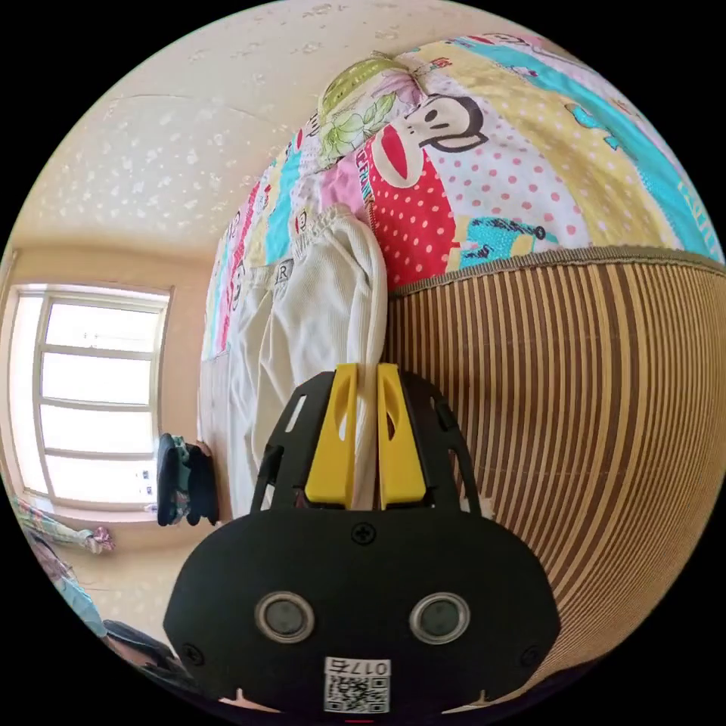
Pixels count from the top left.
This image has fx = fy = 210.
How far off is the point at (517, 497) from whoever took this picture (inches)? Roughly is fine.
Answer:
Around 3in.
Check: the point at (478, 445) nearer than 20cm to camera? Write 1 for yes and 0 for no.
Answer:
1
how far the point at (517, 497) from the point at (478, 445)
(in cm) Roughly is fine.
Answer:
Estimated: 4cm.
